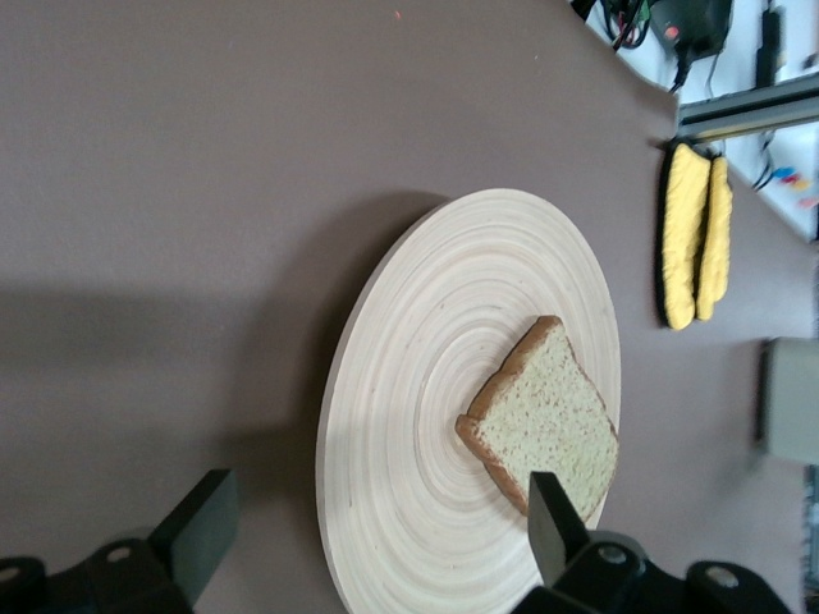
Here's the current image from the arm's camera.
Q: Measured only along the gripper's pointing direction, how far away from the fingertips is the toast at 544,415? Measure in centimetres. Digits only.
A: 19.9
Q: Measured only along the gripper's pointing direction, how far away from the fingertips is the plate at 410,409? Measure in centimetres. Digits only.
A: 13.4
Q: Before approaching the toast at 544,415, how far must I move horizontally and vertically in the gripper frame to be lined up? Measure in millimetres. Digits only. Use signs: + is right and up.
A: 106, -31
